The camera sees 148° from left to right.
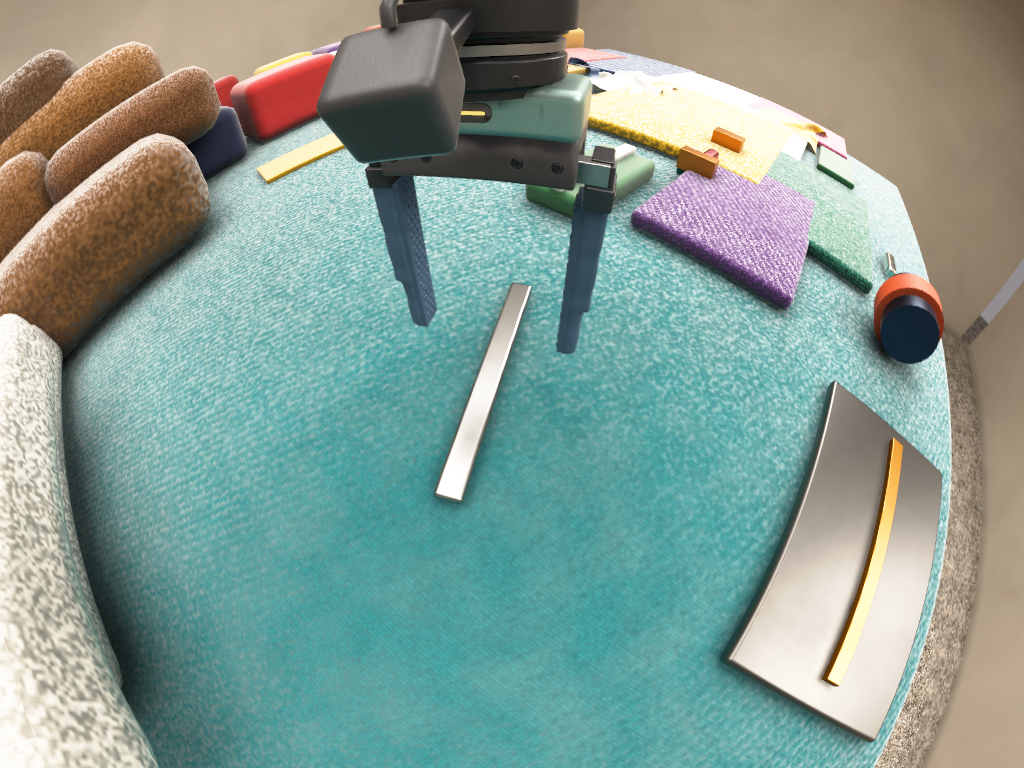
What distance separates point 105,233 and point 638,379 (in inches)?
22.77

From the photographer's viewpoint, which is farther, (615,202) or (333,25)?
(333,25)

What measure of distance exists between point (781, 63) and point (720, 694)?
2640 millimetres

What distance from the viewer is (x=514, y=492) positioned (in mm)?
223

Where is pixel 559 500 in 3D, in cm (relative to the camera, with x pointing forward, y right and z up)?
(22.0, 2.7, -6.7)

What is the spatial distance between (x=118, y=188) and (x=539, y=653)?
0.592 m

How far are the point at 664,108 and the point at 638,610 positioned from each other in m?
0.787

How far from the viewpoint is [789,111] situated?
0.789 m

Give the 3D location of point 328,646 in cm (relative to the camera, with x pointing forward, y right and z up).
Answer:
(16.9, -10.1, -14.5)

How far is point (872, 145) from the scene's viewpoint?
1237 millimetres

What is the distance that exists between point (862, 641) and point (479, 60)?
0.354m

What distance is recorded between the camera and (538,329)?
0.292 meters

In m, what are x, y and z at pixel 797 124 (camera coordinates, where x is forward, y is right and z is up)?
(0.657, 0.715, 0.650)

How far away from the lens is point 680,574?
19.3 centimetres

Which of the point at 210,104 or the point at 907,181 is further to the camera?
the point at 907,181

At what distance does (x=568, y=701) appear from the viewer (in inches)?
6.16

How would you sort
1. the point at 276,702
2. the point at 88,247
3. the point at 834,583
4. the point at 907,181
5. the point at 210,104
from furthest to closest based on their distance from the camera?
1. the point at 907,181
2. the point at 210,104
3. the point at 88,247
4. the point at 834,583
5. the point at 276,702

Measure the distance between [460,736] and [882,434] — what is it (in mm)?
367

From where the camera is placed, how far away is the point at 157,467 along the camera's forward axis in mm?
221

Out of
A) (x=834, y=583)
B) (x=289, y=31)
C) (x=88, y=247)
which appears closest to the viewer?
(x=834, y=583)

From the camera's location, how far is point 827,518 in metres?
0.192

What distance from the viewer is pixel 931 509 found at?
181 mm
